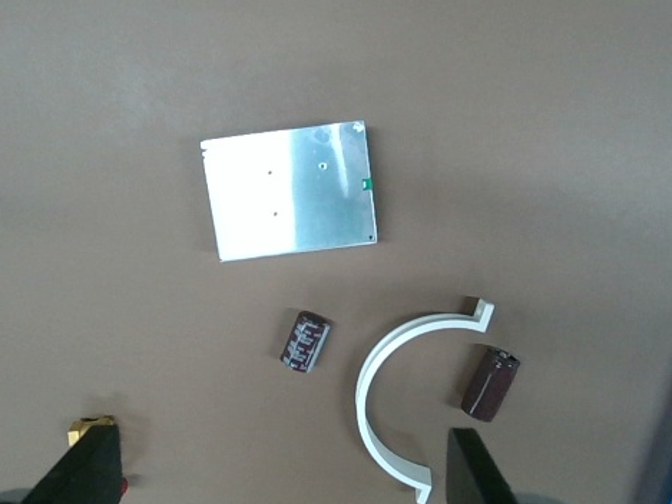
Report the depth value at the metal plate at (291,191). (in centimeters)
44.2 centimeters
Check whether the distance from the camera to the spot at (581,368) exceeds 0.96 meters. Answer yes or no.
no
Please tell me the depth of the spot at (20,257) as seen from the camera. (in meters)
0.487 meters
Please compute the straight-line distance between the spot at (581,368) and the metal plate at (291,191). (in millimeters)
312 millimeters
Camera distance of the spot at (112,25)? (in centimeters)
45.1 centimeters
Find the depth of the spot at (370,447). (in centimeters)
50.0 centimeters
